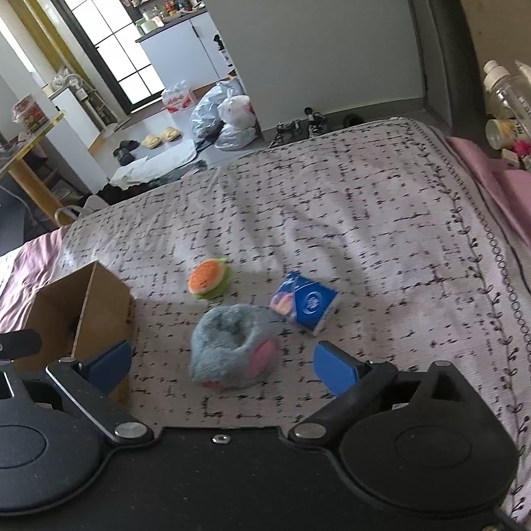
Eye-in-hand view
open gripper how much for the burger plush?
Probably around 2.4 inches.
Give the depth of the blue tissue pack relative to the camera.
Its depth is about 12.2 inches.
